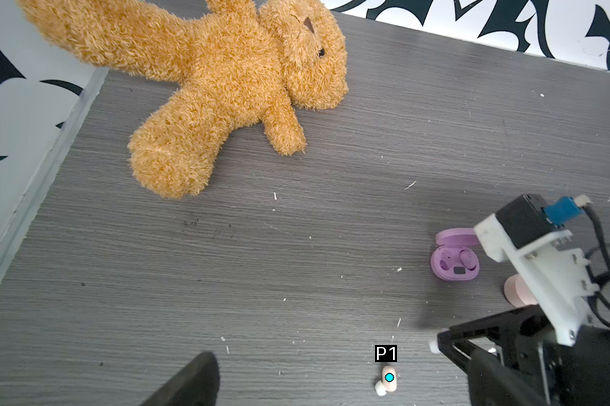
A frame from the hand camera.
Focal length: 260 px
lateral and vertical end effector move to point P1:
right: 0.05 m, down: 0.17 m
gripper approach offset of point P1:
0.11 m
